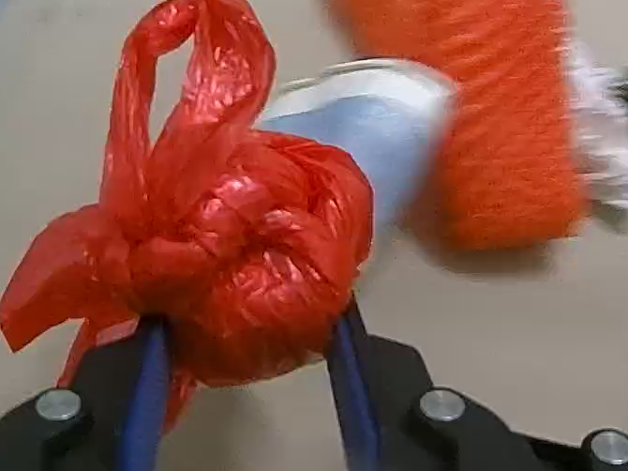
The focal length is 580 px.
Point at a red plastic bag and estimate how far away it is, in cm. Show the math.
Pixel: (239, 232)
Opposite edges: (103, 165), (351, 286)
Apparent size = √((351 − 103)² + (286 − 165)²) = 276 px
Physical size ≈ 5.2 cm
Depth = focal length × physical size ÷ apparent size = 580 × 5.2 ÷ 276 = 10.9 cm
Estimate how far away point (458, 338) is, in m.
0.197
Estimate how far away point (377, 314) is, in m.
0.202
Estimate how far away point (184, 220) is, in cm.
10.2
